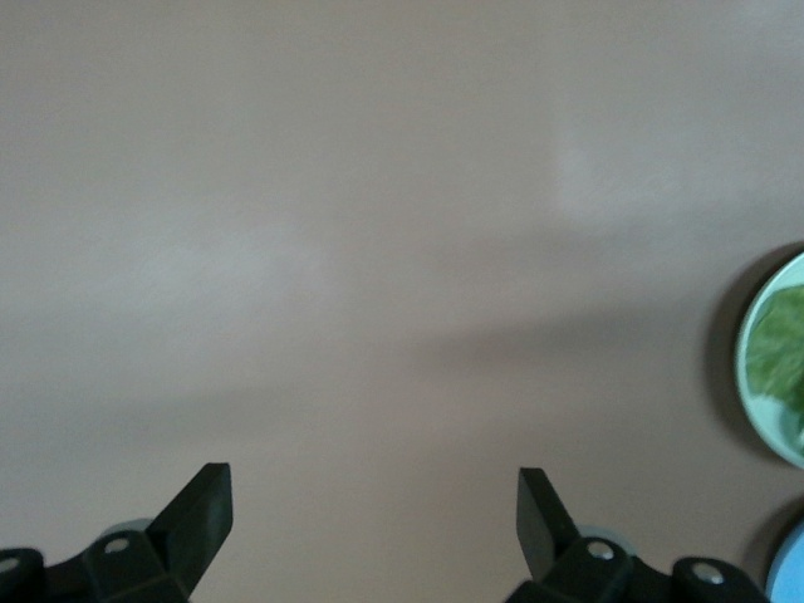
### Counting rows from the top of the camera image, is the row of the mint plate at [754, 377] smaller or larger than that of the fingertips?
smaller

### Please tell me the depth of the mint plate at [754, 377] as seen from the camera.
39 cm

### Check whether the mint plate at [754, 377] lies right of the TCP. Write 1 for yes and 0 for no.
1

